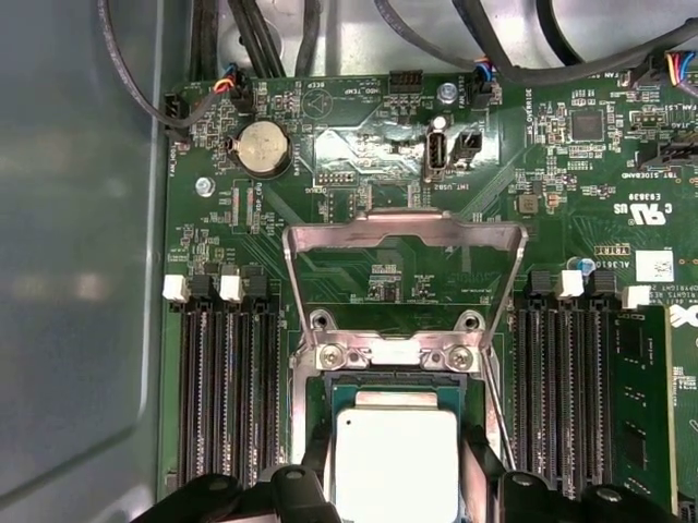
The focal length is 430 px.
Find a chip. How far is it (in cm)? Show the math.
Position in the image: (587, 122)
Endpoints: (587, 110), (587, 141)
Apparent size = 141 - 110 = 31 px
Physical size ≈ 1.2 cm
Depth = focal length * physical size / apparent size = 430 * 1.2 / 31 = 16.6 cm
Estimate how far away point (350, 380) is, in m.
0.155
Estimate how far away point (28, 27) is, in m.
0.107
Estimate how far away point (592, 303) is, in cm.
14.5
